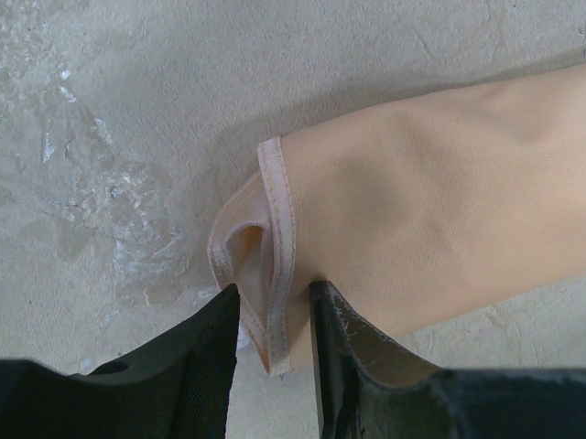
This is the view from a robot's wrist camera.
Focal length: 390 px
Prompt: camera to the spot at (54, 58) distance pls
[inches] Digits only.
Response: 4.7

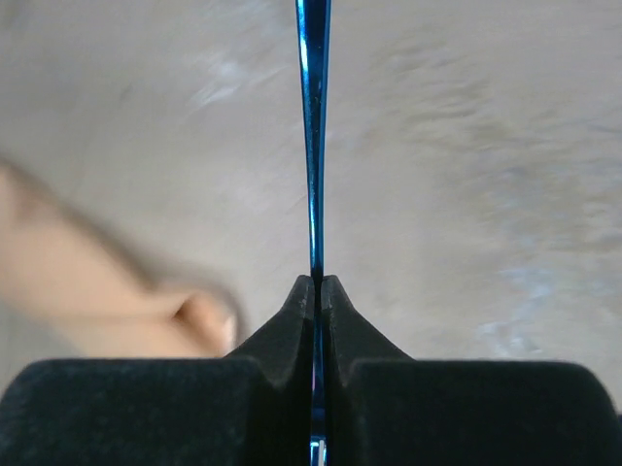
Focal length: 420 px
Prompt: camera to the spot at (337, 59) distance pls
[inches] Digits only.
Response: 10.4

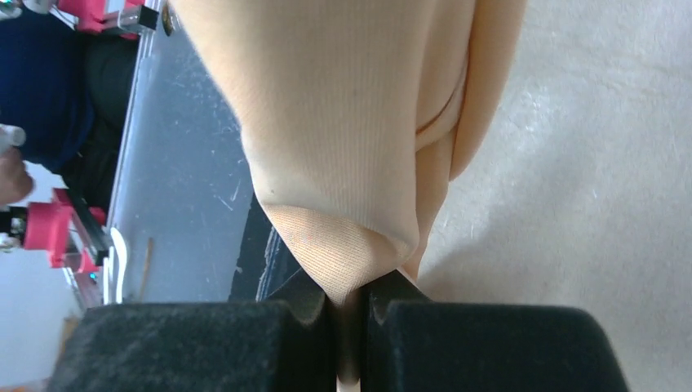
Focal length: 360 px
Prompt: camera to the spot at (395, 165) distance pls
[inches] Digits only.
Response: 3.1

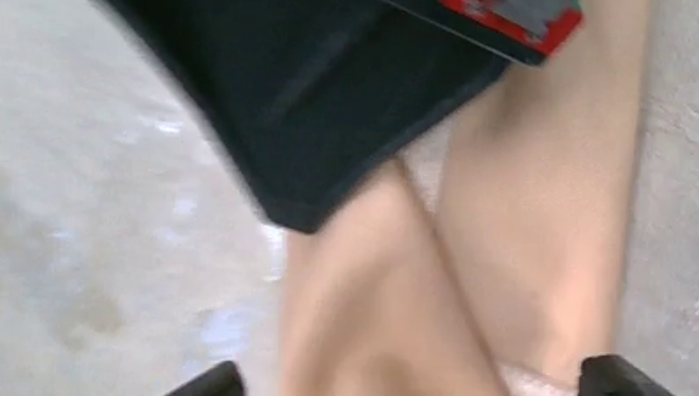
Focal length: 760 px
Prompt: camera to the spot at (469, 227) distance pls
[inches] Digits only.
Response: 7.1

